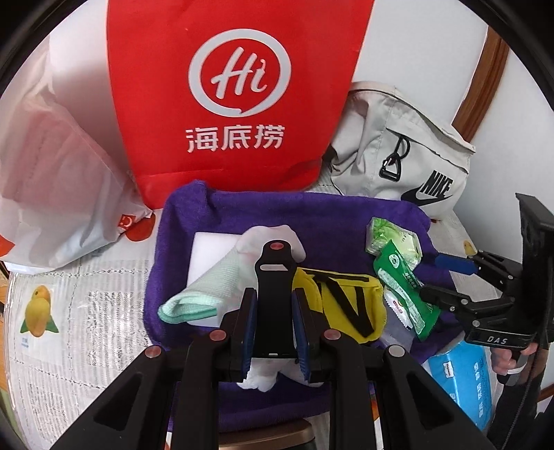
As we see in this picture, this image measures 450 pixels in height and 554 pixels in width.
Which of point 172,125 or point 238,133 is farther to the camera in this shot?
point 238,133

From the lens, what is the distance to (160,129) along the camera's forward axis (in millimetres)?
153

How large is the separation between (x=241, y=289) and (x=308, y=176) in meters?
0.179

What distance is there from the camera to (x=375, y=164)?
24.4cm

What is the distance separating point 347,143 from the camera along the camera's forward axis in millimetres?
245

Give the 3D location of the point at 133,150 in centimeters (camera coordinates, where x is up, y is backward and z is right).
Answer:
(8.8, -16.2, -13.7)

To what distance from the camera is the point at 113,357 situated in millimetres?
131

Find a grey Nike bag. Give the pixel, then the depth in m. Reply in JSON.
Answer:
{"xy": [409, 152], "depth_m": 0.226}

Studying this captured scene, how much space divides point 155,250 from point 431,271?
0.326 m

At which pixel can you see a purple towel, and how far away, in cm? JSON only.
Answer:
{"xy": [277, 211], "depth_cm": 23.4}

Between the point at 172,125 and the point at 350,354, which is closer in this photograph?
the point at 350,354

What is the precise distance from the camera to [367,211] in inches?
10.36

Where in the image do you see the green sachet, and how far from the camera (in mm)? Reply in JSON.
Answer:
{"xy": [402, 291], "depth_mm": 199}

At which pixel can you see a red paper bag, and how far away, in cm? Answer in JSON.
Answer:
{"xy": [235, 97], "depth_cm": 15.0}

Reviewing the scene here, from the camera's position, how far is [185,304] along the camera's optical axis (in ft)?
0.426

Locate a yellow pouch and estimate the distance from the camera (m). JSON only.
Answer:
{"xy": [343, 305], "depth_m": 0.171}

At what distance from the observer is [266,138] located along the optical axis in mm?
194

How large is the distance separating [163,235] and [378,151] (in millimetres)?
269

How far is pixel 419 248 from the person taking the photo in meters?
0.227

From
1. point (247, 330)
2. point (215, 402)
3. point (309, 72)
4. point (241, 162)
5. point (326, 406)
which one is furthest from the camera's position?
point (241, 162)

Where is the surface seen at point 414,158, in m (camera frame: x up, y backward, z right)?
(0.113, -0.229, 0.193)

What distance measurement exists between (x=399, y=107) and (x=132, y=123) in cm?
29.7

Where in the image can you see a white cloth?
[269,236]
